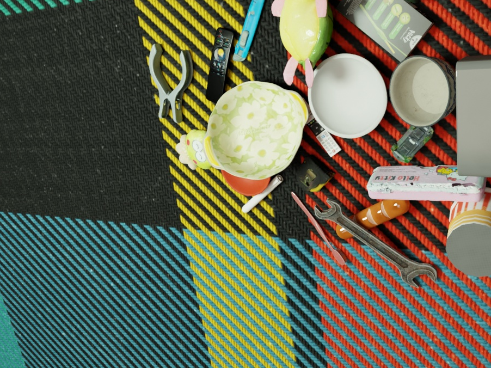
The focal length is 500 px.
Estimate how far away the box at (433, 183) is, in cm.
86.8
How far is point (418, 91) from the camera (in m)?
0.787
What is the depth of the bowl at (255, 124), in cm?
96.9
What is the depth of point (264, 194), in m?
1.058
